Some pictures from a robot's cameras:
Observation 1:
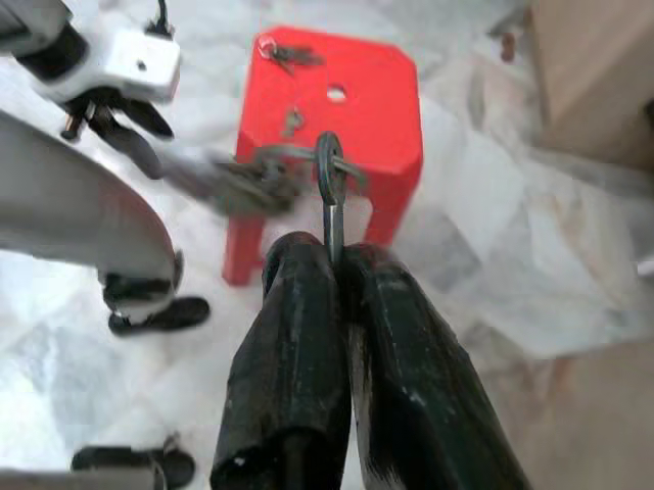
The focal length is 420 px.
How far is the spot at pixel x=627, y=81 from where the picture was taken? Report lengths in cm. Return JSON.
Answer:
{"value_cm": 95.1}
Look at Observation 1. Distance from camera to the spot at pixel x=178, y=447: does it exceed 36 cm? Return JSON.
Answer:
{"value": true}
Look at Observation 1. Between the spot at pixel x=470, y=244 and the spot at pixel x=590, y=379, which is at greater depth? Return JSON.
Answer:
{"value": "spot at pixel x=470, y=244"}
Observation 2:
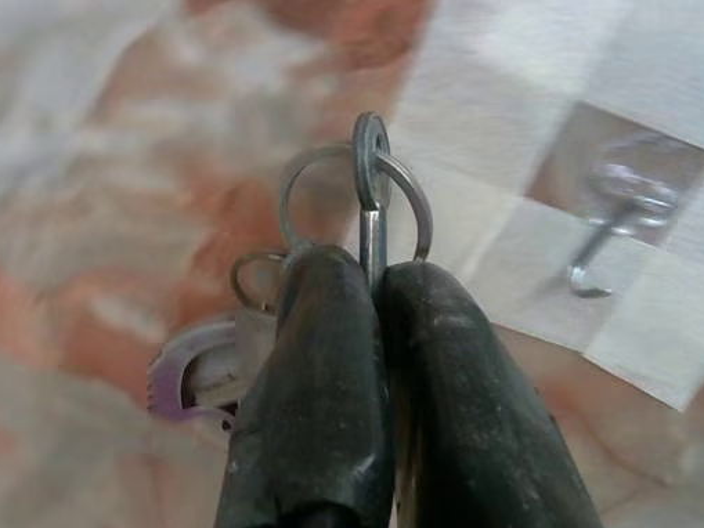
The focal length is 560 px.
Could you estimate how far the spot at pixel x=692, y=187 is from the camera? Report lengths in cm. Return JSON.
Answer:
{"value_cm": 12.8}
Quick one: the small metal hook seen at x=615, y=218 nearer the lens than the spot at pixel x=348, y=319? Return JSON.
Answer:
{"value": false}
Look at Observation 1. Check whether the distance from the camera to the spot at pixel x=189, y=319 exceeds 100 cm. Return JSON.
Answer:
{"value": false}
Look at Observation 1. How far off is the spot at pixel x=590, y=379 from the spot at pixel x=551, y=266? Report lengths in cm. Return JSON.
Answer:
{"value_cm": 81.3}
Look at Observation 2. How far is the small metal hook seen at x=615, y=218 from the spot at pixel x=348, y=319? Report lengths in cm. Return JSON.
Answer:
{"value_cm": 8.9}
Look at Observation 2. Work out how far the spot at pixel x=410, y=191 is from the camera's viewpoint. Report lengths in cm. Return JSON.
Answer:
{"value_cm": 12.6}
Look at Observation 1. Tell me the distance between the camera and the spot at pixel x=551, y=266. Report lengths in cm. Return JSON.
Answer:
{"value_cm": 101.3}
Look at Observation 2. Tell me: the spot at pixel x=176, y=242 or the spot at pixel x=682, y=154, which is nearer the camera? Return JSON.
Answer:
{"value": "spot at pixel x=682, y=154"}
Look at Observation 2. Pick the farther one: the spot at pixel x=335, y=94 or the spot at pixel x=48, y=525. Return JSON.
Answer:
{"value": "spot at pixel x=48, y=525"}
